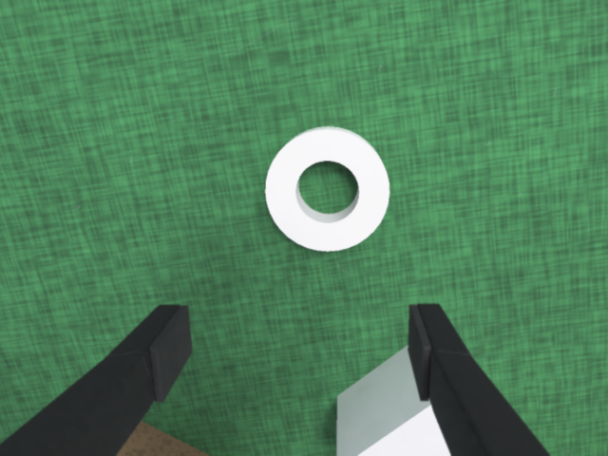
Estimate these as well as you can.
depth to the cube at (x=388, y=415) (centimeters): 25
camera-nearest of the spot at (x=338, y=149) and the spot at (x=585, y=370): spot at (x=338, y=149)
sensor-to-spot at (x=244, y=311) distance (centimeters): 29
